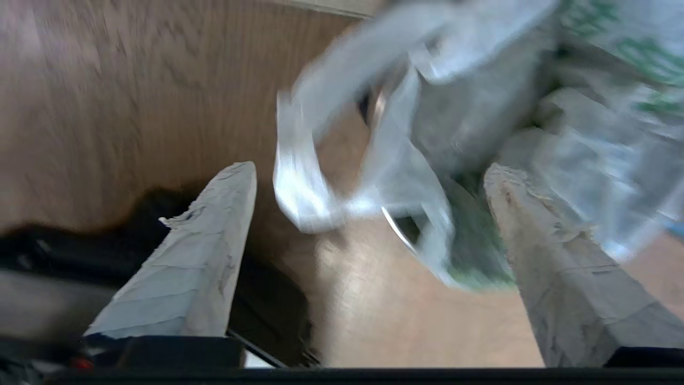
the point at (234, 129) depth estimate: 21.0 in
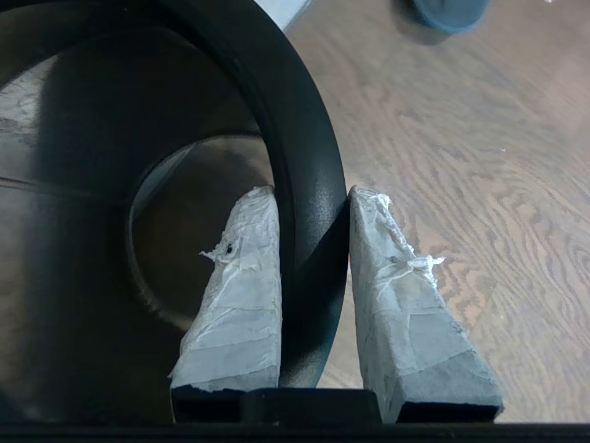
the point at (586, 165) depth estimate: 24.1 in
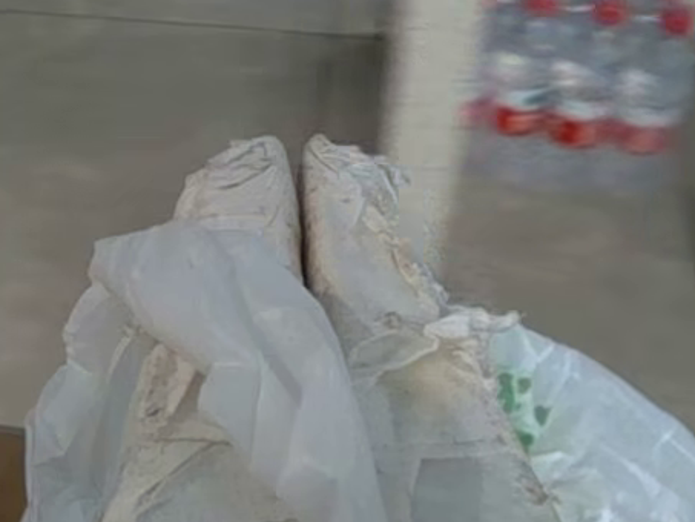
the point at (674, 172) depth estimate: 44.6 in
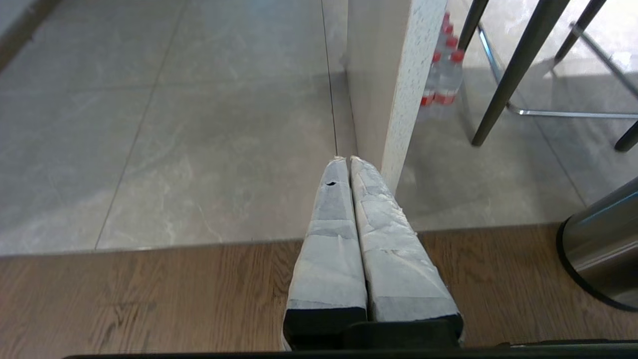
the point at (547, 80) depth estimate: 42.7 in
